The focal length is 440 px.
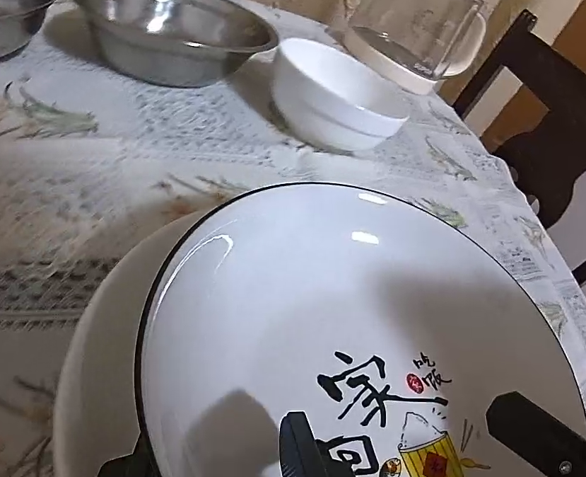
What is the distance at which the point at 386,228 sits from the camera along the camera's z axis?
0.191 meters

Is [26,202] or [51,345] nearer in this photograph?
[51,345]

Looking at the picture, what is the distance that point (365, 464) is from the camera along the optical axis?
13.7 centimetres

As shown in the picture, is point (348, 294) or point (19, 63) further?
point (19, 63)

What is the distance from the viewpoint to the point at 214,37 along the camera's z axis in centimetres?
35.2

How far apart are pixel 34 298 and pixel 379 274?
147mm

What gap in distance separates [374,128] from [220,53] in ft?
0.389

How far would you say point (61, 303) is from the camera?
15.8 cm

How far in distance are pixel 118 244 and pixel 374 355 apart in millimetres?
124

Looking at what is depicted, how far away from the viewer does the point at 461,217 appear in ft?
1.249

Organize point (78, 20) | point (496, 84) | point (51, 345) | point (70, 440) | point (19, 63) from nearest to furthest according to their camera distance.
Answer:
point (70, 440) → point (51, 345) → point (19, 63) → point (78, 20) → point (496, 84)

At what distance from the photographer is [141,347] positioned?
0.100 m

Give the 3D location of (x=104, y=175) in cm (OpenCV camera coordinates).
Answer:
(-9.8, -3.6, 21.6)

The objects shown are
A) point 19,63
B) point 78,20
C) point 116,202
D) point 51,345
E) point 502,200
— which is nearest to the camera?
point 51,345

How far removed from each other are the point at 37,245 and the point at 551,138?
28.94 inches

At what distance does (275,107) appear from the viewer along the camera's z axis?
347 millimetres

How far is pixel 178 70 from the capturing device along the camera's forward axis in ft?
0.933

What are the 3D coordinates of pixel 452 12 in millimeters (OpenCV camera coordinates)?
(240, -332, 543)

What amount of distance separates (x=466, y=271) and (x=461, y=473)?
0.295 ft

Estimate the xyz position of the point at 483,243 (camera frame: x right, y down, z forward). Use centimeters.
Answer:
(17.3, -0.1, 37.0)

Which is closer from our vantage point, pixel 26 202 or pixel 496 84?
pixel 26 202

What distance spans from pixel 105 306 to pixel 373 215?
0.116 meters

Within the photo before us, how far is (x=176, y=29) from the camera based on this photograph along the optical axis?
13.50 inches
